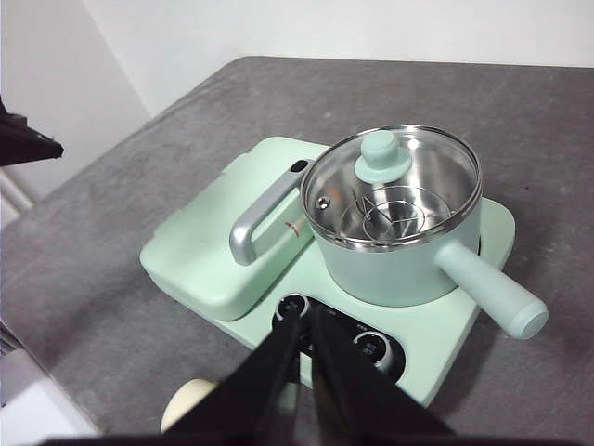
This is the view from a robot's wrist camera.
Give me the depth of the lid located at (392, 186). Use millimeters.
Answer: 360 mm
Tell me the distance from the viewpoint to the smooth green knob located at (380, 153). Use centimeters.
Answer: 33.2 cm
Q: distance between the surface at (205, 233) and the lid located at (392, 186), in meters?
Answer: 0.225 m
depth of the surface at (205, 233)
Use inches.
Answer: 18.7 in
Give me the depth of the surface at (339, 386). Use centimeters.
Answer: 8.0 cm
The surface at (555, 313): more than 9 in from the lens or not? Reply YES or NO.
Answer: YES
